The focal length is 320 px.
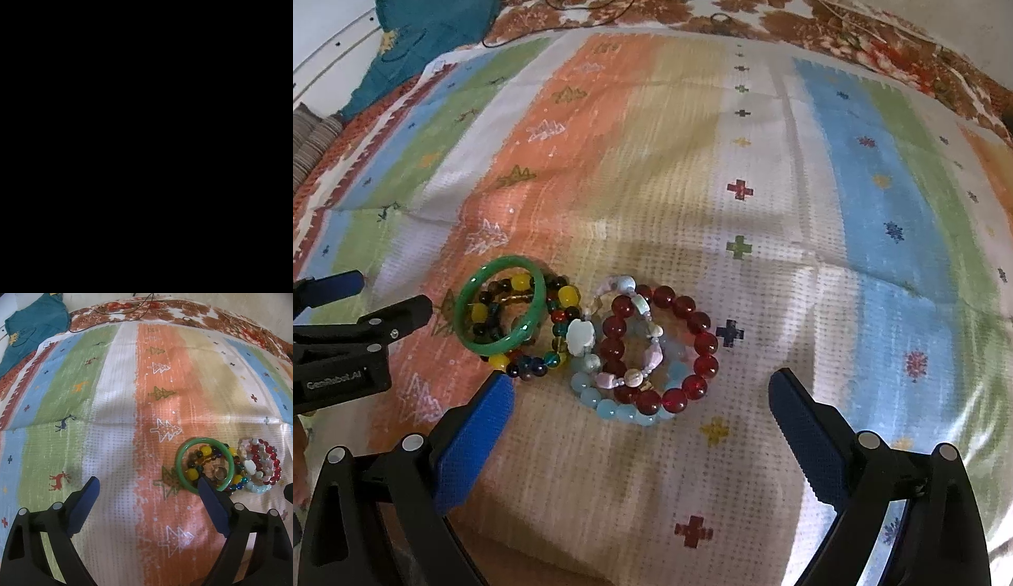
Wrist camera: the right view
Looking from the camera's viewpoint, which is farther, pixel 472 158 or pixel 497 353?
pixel 472 158

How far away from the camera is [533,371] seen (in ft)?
0.57

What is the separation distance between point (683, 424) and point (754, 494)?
0.185 ft

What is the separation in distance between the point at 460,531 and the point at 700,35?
643 millimetres

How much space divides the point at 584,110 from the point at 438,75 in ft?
1.46

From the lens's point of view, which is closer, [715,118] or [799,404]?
[799,404]

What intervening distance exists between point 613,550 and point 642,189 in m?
0.24

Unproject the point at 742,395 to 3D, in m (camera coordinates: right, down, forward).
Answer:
(0.049, 0.056, 0.166)

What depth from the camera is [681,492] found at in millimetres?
145

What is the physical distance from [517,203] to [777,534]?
0.29 meters

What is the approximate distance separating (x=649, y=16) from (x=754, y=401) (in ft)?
2.04

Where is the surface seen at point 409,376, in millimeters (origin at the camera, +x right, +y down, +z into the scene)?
(-171, 60, 174)

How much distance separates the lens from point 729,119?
27.0 cm

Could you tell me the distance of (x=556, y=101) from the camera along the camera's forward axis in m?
0.30

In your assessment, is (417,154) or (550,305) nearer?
(550,305)

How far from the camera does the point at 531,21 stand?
1.532 feet

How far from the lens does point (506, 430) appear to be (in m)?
0.16

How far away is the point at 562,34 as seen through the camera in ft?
1.34

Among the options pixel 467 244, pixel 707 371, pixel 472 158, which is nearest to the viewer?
pixel 707 371

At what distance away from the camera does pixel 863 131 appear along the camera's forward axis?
271 mm

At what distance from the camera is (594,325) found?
0.620 feet

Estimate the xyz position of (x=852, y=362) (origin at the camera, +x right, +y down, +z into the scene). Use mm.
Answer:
(121, 43, 166)

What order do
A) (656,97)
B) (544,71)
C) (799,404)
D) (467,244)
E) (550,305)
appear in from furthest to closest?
(544,71), (656,97), (467,244), (550,305), (799,404)
